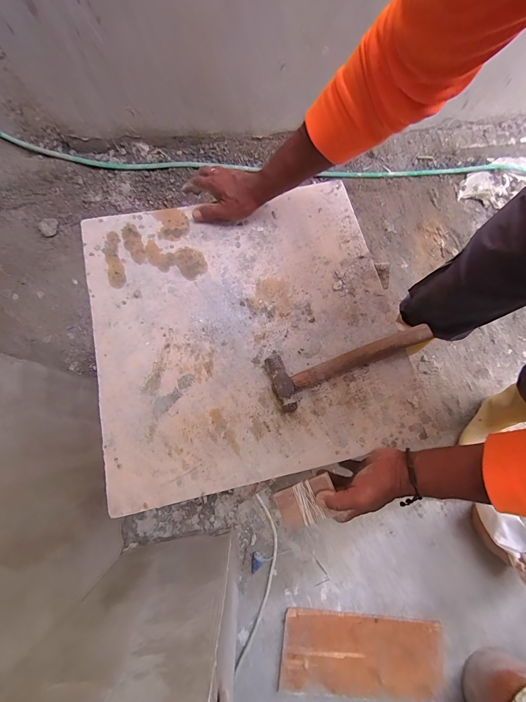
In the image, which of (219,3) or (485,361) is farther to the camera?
(485,361)

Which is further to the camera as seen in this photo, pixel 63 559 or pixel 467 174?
pixel 467 174

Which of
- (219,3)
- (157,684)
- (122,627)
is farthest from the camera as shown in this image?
(219,3)

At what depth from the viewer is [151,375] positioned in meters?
0.47

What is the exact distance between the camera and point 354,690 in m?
0.83

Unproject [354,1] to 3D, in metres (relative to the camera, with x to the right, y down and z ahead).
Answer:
(0.268, -1.017, 0.870)

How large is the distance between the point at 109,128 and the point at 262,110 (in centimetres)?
56.5

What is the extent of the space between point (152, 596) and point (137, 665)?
17.7 centimetres

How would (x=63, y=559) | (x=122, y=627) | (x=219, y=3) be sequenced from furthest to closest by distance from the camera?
(x=219, y=3) > (x=63, y=559) > (x=122, y=627)

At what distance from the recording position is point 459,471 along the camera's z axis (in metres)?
0.34

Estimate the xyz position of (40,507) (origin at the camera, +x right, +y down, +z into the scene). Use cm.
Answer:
(-39.6, 27.9, 53.2)

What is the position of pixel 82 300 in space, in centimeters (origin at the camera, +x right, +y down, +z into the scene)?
(-65.0, -18.1, 107.3)

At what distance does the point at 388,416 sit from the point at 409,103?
0.40 metres

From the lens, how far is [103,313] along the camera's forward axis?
494mm

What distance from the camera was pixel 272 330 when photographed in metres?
0.50

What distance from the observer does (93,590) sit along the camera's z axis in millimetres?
629

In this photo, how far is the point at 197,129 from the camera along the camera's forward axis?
3.547 feet

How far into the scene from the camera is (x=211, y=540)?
810 millimetres

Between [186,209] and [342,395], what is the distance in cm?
43.9

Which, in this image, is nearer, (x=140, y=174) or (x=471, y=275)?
(x=471, y=275)

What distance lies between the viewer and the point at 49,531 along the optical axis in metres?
0.54

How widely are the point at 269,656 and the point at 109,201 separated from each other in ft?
5.28

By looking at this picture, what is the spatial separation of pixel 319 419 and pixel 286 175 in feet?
1.25
